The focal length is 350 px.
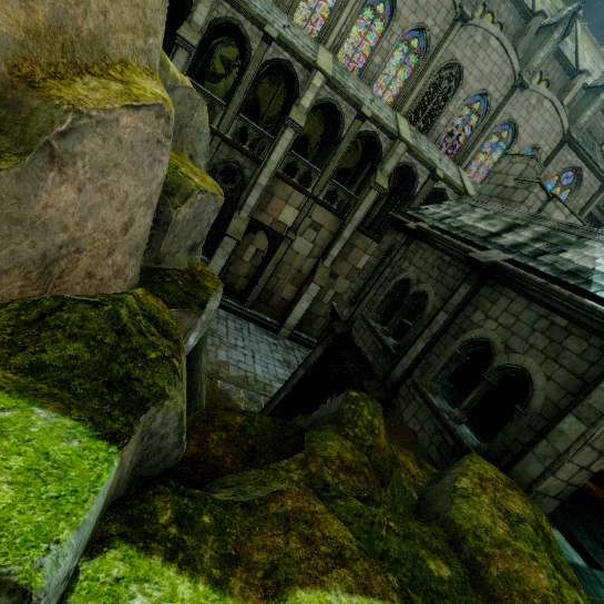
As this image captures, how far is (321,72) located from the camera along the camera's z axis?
18.4m

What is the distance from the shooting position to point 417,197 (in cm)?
2255

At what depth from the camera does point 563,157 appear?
2695 centimetres

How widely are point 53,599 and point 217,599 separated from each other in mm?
756

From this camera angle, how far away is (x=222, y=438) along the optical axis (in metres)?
5.13

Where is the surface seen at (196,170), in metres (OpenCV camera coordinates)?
(-1.61, -2.01, 5.50)

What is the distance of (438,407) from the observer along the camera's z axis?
7938 mm

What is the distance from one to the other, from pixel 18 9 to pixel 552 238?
10.2 metres

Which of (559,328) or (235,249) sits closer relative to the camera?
(559,328)

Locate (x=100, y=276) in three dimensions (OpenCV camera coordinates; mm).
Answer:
(-2085, -257, 3677)

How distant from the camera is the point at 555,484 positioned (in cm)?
572

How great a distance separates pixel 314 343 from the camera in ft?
81.2

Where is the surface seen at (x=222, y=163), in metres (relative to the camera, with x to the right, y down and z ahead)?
(-4.38, -7.57, 19.67)

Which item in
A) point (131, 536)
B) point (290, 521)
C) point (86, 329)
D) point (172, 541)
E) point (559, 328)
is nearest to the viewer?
point (131, 536)

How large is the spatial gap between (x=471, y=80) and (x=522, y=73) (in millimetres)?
3451

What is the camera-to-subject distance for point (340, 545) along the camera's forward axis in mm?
2519

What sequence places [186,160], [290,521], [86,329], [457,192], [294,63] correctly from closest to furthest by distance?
[86,329] → [290,521] → [186,160] → [294,63] → [457,192]

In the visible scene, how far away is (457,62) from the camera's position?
22759 mm

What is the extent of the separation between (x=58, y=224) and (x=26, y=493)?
233 centimetres

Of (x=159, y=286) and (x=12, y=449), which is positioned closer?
(x=12, y=449)

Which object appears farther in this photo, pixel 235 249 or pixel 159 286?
pixel 235 249

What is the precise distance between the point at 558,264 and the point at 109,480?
8.99 metres

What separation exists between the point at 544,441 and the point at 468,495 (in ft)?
6.92
